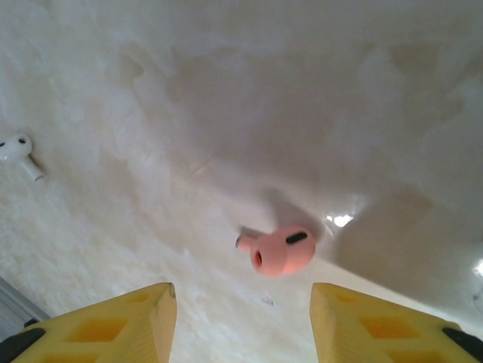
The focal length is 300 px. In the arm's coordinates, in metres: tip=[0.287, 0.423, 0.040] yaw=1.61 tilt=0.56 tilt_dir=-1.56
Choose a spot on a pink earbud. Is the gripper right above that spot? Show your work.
Pink earbud: at (282, 252)
Spot straight below the gripper: (257, 280)
Error right in the picture ≈ 0.006 m
Error up in the picture ≈ 0.011 m
Picture right, in the arm's axes = (cos(yaw), sin(yaw)) = (cos(1.61), sin(1.61)) = (-0.039, 0.999)
Picture up, in the arm's axes = (-sin(yaw), cos(yaw)) = (-0.999, -0.039)
Move = error right × picture right + error up × picture up = 0.006 × (-0.039, 0.999) + 0.011 × (-0.999, -0.039) = (-0.011, 0.006) m
New position = tip + move = (0.287, 0.423) + (-0.011, 0.006) = (0.276, 0.429) m
Length of the move = √((-0.011)² + 0.006²) = 0.013 m
Lined up (within 0.02 m)? 0.013 < 0.02, so yes
